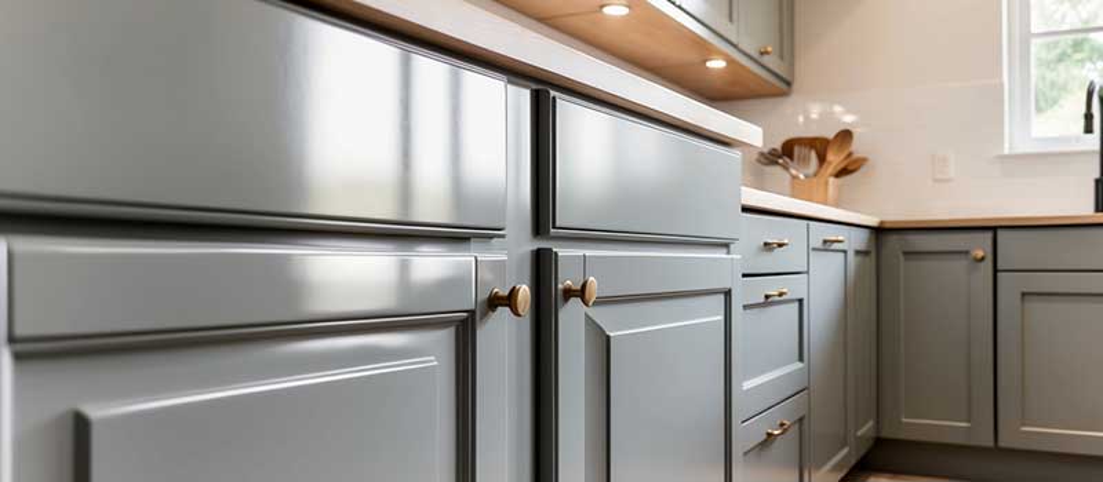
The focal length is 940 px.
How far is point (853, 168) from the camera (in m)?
3.303
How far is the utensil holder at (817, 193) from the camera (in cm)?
322.9
